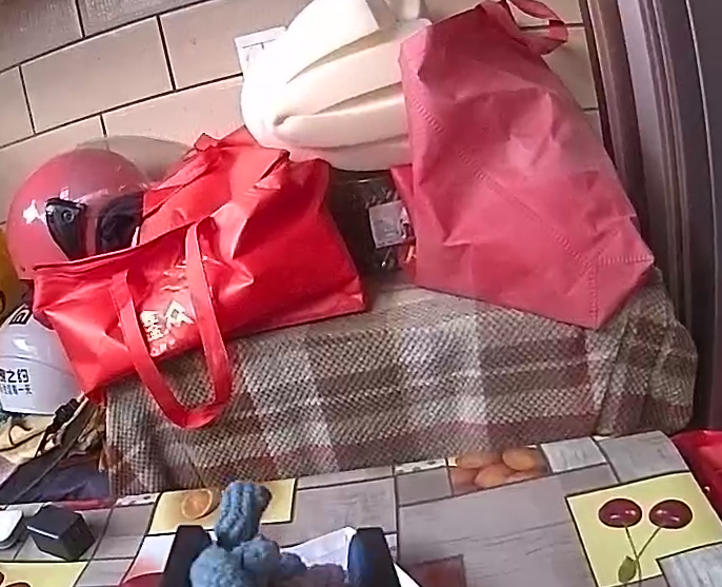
Prompt: How far apart, point to point, are pixel <610, 207> and pixel <473, 39> (millimeters)? A rough figure will do.
Response: 246

Prompt: How distant is pixel <68, 267> from pixel <227, 94> (millimeters)? A rough figure will do.
Response: 415

Prompt: In this picture, how far from the camera is pixel <690, 109> (millimeters)? A rough figure will do.
Response: 661

Prompt: Would you say pixel <166, 393> sits under 1000 millimetres away from the camera?
Response: Yes

Prompt: Give the depth of pixel <513, 510> relative to the camera. Give it in millimeters. A rough figure will do.
Response: 564

Prompt: Which one is more distant from the lens: pixel <68, 267> or pixel <227, 94>?
Response: pixel <227, 94>

Prompt: Can you tell if pixel <473, 39> is more than 400 millimetres away from the camera?
Response: Yes

Prompt: Give me the range from the camera to pixel <610, 207>. Give it in millimeters. A rough figure will do.
Response: 652

